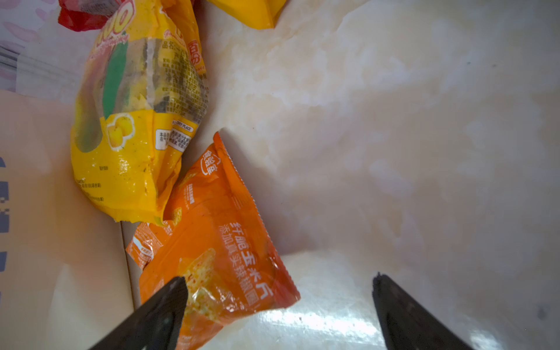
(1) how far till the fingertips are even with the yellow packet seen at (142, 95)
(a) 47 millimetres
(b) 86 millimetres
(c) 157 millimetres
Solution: b
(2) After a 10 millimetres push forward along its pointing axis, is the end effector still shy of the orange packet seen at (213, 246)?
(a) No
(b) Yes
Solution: b
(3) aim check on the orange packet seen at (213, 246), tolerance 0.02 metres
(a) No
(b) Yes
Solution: a
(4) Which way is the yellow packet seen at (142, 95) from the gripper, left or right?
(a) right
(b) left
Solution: b
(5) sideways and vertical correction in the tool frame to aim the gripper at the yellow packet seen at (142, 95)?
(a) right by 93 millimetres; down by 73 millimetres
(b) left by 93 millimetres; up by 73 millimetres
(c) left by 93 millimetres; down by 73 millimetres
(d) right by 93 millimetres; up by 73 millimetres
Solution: b
